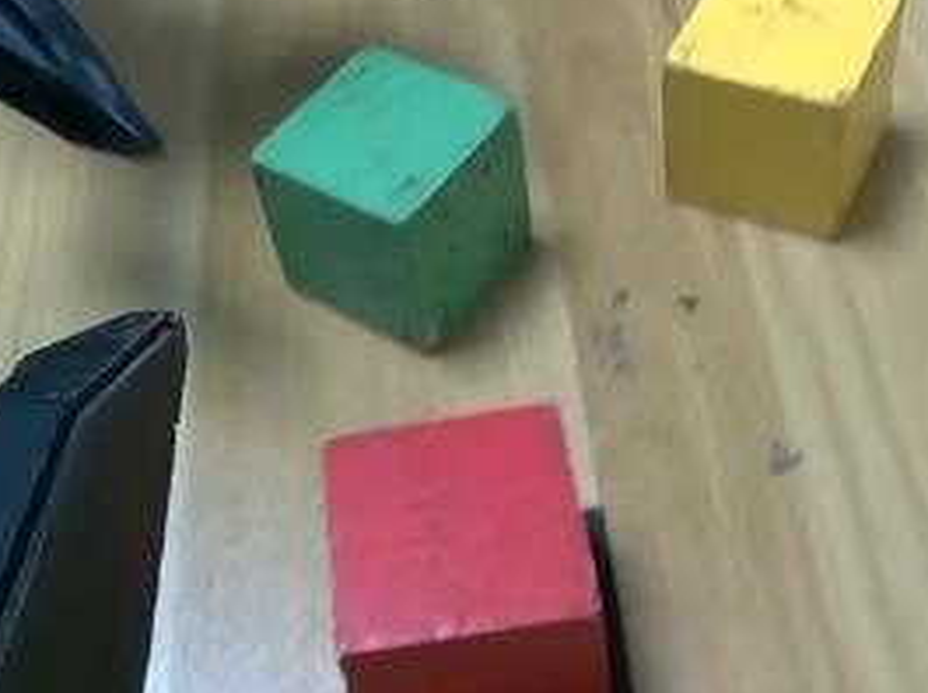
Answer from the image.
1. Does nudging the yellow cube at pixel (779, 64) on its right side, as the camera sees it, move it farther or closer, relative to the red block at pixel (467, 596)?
closer
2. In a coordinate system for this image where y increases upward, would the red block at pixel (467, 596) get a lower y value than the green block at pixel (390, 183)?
yes
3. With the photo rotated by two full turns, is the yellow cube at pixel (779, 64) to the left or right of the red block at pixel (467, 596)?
right
